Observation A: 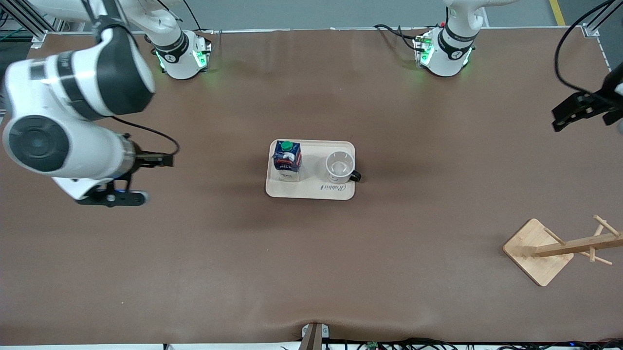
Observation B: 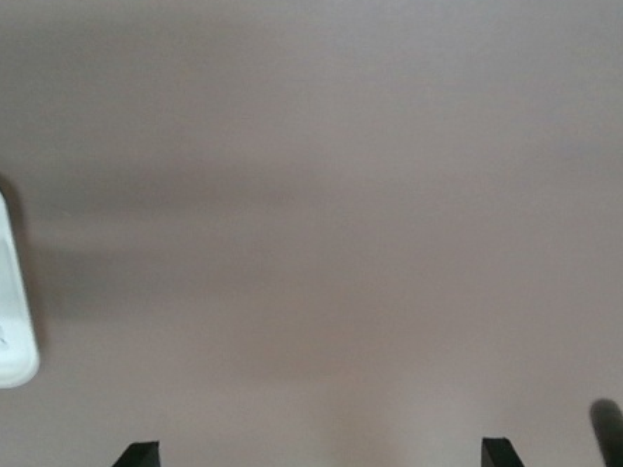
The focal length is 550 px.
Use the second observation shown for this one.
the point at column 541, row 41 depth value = 0.464 m
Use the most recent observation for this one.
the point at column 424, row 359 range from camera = 0.594 m
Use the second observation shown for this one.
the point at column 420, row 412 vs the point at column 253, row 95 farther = the point at column 420, row 412
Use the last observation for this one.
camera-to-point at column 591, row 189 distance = 0.526 m
